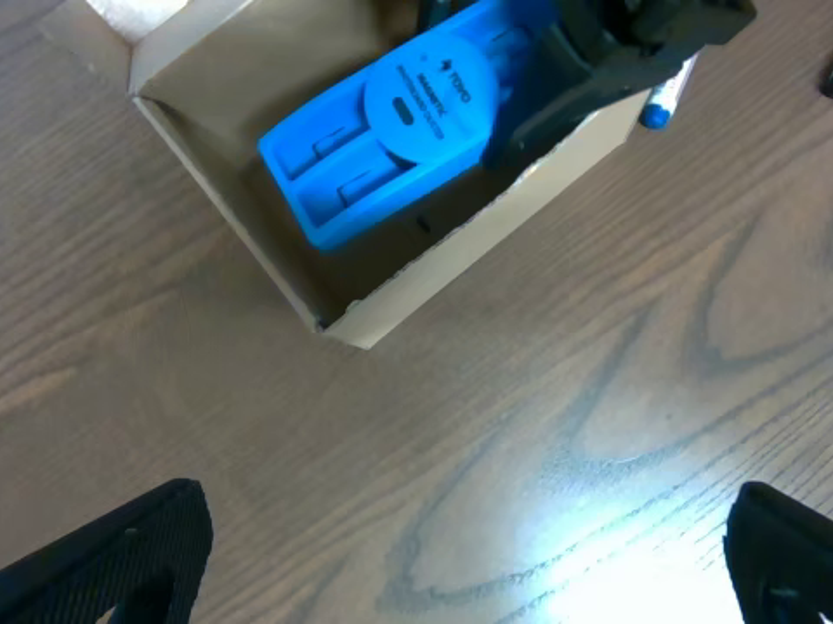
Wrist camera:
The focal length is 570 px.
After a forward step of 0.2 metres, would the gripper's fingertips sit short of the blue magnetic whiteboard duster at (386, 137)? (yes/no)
no

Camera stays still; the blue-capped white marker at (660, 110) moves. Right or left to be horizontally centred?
left

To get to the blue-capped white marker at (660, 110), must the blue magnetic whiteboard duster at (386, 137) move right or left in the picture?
right

